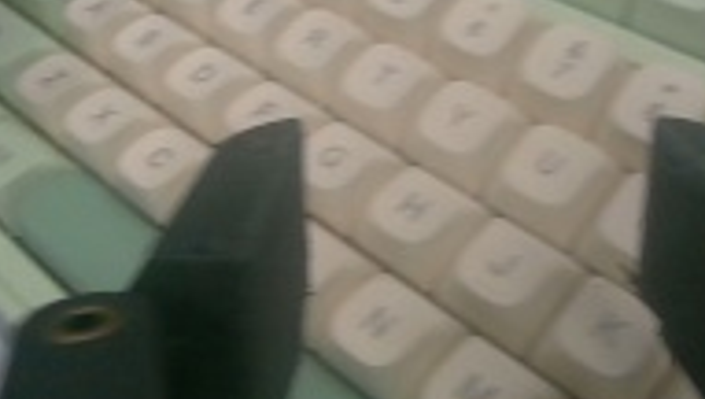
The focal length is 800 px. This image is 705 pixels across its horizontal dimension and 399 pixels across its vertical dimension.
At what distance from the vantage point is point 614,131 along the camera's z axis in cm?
12.9

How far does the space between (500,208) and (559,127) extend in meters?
0.019

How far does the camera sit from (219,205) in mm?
83

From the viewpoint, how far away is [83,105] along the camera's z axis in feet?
0.538

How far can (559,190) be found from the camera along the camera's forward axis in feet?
0.416

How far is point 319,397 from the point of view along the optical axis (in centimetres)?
12.0

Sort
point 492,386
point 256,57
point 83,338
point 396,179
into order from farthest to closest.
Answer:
point 256,57 → point 396,179 → point 492,386 → point 83,338

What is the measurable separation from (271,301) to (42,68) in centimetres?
11.5

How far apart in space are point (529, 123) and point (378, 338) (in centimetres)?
4.6

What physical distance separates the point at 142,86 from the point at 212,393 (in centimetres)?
10.7

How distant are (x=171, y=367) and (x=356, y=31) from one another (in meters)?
0.097

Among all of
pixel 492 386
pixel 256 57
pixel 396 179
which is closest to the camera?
pixel 492 386

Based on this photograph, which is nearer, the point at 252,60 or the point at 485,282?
the point at 485,282

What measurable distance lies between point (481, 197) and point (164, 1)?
91mm

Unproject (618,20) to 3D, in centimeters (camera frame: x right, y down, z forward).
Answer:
(5.0, -3.4, 14.7)

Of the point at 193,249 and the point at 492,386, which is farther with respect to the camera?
the point at 492,386

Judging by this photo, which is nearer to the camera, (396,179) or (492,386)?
(492,386)

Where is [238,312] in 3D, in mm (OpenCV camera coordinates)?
(-10, 10, 74)

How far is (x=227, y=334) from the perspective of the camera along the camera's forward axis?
74 mm

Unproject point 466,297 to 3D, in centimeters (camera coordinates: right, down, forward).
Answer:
(1.8, 1.5, 12.2)

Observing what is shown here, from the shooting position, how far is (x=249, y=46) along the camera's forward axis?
16.7 cm

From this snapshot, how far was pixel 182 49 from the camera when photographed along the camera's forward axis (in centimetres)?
16.7

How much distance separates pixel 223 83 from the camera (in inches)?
6.27
